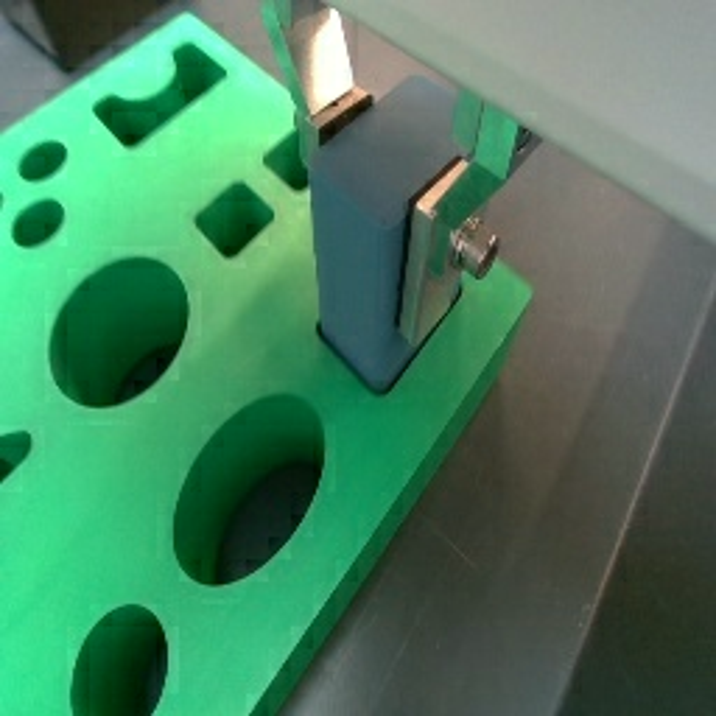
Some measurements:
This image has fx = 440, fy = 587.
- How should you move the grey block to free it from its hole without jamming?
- Keep a firm grip on both sides and lift it straight up along the hole's axis.
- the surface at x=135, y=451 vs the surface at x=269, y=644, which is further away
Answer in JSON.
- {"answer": "surface at x=135, y=451"}
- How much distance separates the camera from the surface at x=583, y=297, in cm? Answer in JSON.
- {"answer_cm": 24}
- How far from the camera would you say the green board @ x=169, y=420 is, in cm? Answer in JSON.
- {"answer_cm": 15}
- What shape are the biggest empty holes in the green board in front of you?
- Rounded, like ovals
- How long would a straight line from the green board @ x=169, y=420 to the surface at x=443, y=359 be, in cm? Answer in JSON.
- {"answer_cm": 10}
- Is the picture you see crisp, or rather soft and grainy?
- Rather soft and grainy
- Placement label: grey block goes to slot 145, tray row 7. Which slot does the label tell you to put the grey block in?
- Slot 145
